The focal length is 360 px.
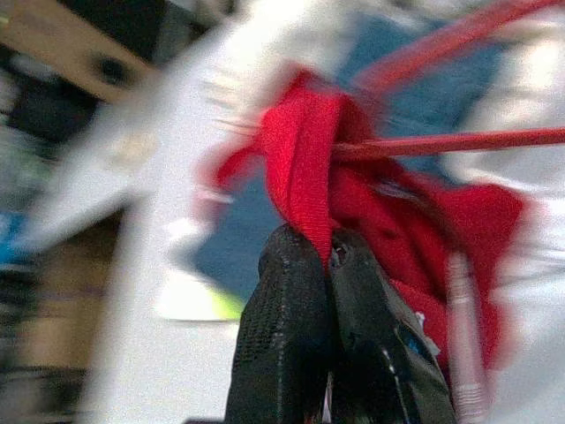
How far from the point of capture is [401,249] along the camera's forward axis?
0.11 m

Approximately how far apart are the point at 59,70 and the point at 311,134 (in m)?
1.06

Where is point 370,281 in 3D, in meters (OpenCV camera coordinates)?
(0.016, 0.013, 0.066)

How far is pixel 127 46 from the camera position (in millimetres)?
842

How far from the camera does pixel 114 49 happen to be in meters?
0.85

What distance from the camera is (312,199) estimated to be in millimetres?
83

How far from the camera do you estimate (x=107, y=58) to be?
874mm

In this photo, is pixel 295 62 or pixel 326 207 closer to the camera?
pixel 326 207

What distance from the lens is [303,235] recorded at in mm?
81

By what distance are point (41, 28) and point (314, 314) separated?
3.490 feet

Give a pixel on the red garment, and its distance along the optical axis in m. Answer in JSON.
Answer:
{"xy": [300, 168], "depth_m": 0.086}

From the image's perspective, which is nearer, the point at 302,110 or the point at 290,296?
the point at 290,296

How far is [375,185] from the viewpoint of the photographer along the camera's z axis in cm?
10.9

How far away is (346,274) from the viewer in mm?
68

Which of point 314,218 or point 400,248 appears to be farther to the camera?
point 400,248

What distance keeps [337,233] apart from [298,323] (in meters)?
0.03

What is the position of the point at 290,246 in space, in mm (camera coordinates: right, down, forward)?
(1, 7, 76)
